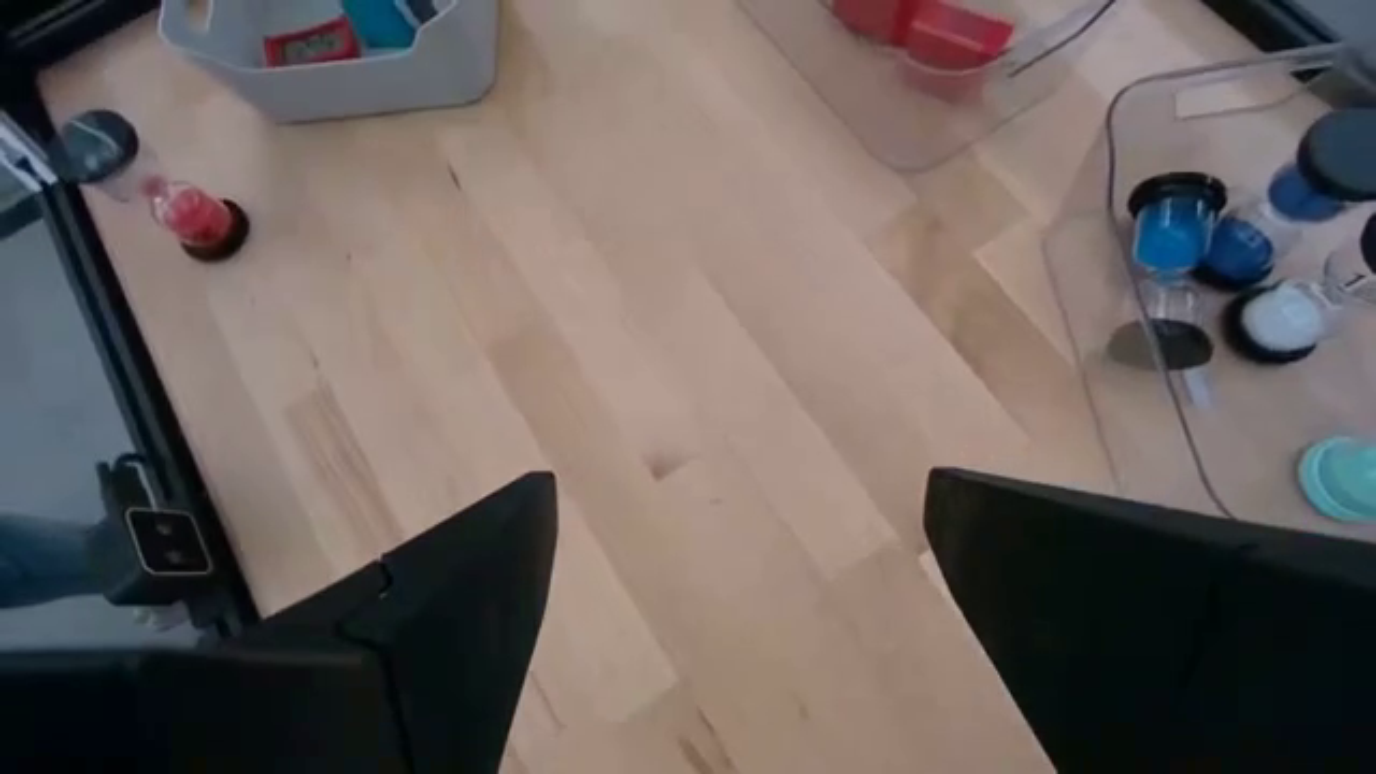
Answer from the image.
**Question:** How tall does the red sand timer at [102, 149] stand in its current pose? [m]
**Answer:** ~0.107 metres

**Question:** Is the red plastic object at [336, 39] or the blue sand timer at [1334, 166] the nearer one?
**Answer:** The blue sand timer

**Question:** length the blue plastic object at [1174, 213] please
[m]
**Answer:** ~0.057 metres

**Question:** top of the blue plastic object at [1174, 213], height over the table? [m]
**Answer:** ~0.042 metres

